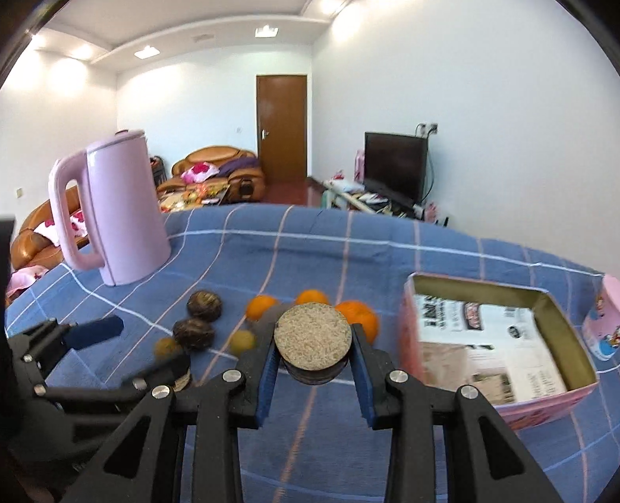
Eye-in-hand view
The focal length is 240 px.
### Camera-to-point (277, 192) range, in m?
About 3.72 m.

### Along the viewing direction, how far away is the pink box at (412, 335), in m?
About 0.16 m.

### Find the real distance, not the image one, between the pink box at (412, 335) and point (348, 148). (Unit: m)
About 2.78 m.

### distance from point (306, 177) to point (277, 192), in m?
About 0.88 m.

